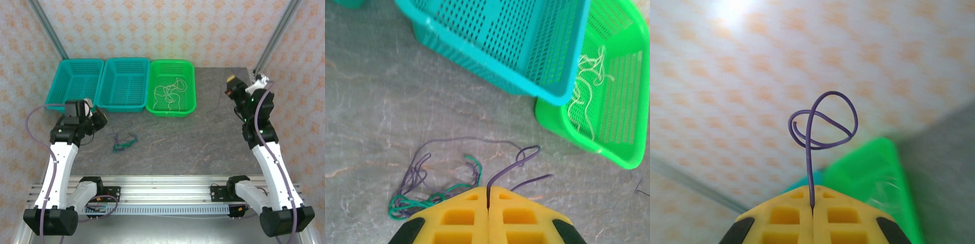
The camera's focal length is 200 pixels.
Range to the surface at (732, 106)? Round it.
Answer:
That's 61 centimetres.
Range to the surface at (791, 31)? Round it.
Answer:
That's 47 centimetres.
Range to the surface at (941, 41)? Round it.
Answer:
That's 45 centimetres.
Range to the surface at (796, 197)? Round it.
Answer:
That's 8 centimetres.
